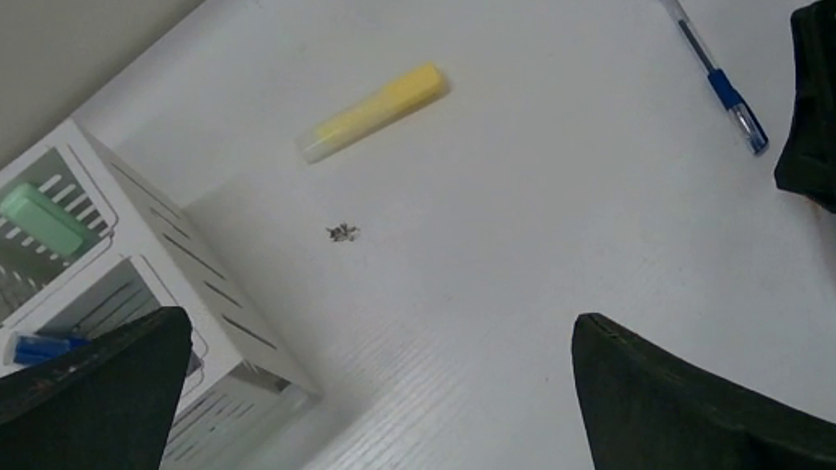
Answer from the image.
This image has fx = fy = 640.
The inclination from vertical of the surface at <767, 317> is 90 deg.
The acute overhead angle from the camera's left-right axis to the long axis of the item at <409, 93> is 25 deg.
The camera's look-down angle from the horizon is 66 deg.
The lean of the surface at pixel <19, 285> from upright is 6 deg.
